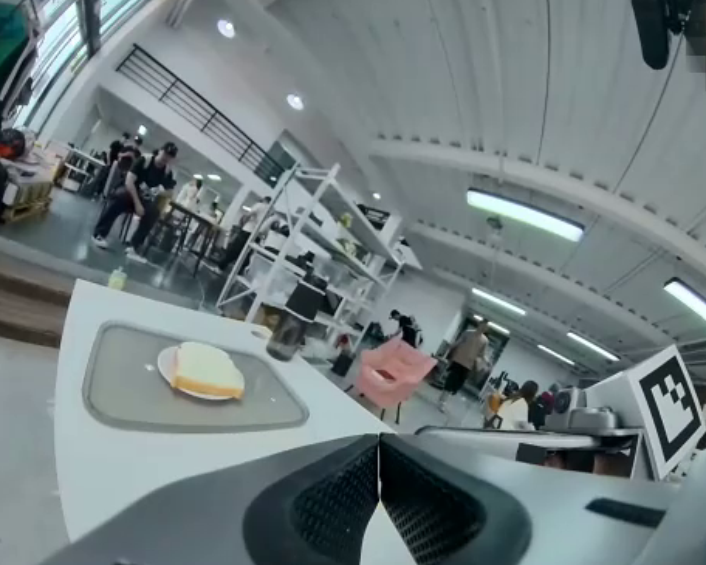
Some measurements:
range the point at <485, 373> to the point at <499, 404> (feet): 8.1
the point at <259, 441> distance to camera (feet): 0.9
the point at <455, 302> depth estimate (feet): 14.5
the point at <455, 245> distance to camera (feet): 12.2
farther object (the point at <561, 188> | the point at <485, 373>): point at <485, 373>
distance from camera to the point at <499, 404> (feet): 7.6
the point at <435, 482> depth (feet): 0.2
